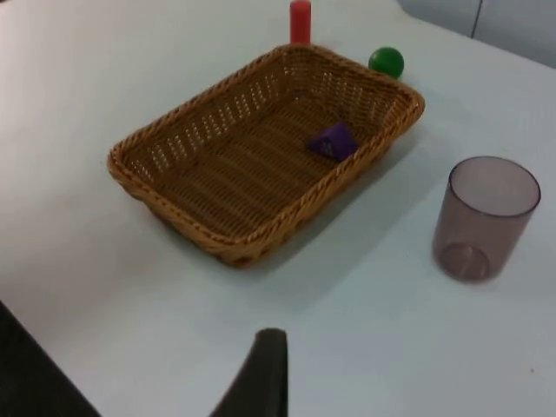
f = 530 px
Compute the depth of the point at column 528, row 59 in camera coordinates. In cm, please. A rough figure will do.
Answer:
That's 72 cm.
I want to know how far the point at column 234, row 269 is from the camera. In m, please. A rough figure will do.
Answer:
I'd say 0.49 m.
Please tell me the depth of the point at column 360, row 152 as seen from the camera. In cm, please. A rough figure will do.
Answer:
That's 50 cm.
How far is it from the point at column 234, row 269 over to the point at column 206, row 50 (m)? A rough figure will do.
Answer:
Close to 0.40 m.
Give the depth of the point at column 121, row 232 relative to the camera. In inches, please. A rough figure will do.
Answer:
21 in or so.
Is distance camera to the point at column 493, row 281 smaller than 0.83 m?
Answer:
yes
